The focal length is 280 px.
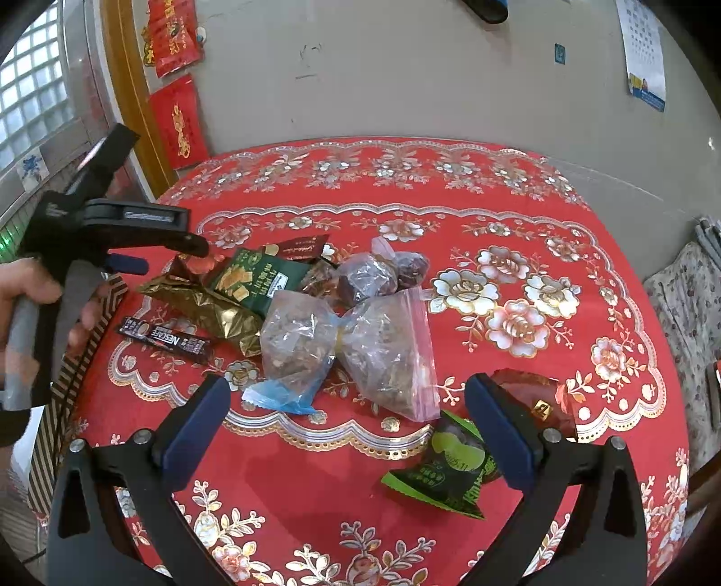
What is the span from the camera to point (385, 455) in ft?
0.49

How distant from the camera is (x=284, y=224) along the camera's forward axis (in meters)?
0.32

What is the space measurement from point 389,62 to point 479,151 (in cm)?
25.8

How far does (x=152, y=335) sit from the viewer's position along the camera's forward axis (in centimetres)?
21.5

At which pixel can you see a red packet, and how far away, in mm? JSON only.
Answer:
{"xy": [540, 400], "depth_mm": 120}

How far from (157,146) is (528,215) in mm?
884

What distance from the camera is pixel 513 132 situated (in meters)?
0.45

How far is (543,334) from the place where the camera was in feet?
0.61

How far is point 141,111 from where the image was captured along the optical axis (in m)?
0.47

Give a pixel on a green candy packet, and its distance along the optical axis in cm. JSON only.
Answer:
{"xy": [445, 473], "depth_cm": 11.3}

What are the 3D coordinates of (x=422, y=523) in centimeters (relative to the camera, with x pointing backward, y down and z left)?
(-11.7, 13.2, -4.4)

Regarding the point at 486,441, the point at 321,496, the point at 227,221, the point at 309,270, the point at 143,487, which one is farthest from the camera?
the point at 227,221

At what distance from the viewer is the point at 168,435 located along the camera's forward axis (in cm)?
6.3

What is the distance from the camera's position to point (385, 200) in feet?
1.11

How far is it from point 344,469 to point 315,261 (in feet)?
0.53

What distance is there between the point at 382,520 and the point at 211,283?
237mm

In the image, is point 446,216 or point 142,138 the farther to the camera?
point 142,138

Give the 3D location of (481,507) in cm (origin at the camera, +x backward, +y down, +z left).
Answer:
(-11.5, 12.8, -8.1)

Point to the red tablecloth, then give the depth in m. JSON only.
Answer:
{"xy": [517, 252], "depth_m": 0.253}

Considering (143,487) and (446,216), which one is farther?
(446,216)
